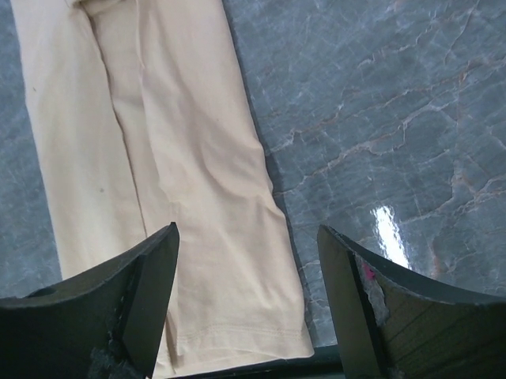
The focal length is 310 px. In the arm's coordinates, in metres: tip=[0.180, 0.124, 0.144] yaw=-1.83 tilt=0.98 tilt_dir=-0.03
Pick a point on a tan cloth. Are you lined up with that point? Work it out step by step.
Tan cloth: pixel (146, 140)
Going straight down, the gripper lands at: (296, 224)
Error right in the image: about -0.153 m
Error up in the image: about 0.088 m
Image right, in the arm's axes = (cos(yaw), sin(yaw)) = (cos(-1.83), sin(-1.83)) = (-0.256, -0.967)
Image up, in the arm's axes = (-sin(yaw), cos(yaw)) = (0.967, -0.256)
Move = error right * image right + error up * image up = -0.153 * (-0.256, -0.967) + 0.088 * (0.967, -0.256) = (0.124, 0.125) m
Target = tip + move = (0.180, 0.124) + (0.124, 0.125) = (0.304, 0.249) m
Length of the move = sqrt(0.124^2 + 0.125^2) = 0.176 m
Lined up (within 0.02 m)? 0.176 >= 0.02, so no
